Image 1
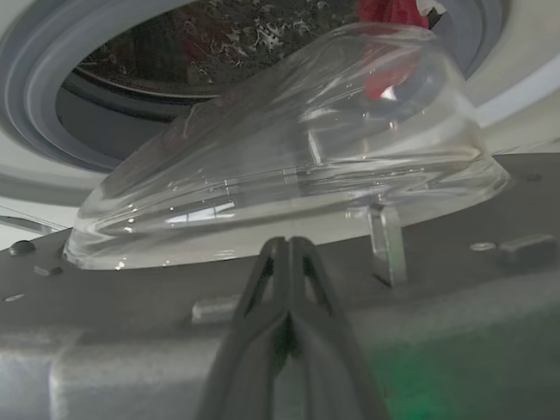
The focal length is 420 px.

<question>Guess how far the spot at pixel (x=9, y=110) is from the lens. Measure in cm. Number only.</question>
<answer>23.2</answer>
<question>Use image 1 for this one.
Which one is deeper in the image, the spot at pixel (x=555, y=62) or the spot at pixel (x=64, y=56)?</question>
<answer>spot at pixel (x=555, y=62)</answer>
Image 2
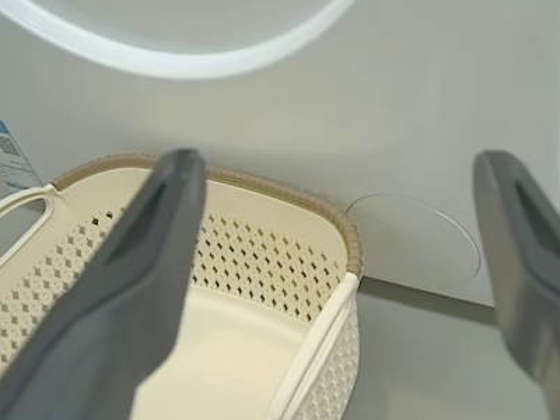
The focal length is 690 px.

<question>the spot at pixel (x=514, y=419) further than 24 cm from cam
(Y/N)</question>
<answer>Y</answer>
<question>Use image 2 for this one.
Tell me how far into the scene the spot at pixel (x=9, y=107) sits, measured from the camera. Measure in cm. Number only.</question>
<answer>63.2</answer>
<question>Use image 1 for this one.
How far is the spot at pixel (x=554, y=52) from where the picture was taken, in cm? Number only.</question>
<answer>26.0</answer>
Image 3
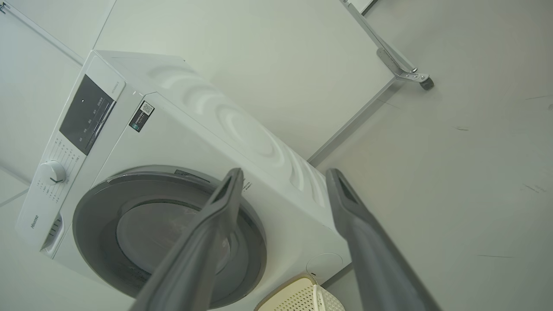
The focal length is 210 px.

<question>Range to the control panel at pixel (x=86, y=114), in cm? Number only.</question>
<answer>40.8</answer>
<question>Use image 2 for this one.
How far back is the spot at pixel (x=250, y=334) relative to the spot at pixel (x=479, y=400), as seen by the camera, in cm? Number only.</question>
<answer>8.3</answer>
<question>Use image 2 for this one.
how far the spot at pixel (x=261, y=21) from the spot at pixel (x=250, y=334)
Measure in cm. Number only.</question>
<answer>27.8</answer>
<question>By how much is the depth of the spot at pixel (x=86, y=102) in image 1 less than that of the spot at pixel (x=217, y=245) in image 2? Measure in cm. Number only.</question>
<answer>26.3</answer>
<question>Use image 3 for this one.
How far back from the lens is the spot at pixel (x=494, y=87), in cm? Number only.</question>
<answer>63.4</answer>
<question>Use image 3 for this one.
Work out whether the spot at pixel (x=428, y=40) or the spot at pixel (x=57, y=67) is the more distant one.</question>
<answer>spot at pixel (x=428, y=40)</answer>
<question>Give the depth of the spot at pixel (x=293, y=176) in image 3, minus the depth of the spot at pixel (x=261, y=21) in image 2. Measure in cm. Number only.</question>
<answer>21.5</answer>
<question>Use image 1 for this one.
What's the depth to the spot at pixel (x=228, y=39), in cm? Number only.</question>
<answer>46.9</answer>
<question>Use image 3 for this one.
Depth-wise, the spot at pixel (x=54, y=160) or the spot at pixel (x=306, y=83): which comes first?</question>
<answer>spot at pixel (x=54, y=160)</answer>
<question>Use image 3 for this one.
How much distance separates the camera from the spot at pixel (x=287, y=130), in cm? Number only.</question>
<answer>105.5</answer>
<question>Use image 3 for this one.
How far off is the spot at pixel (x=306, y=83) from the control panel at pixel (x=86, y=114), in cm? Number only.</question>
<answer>80.1</answer>
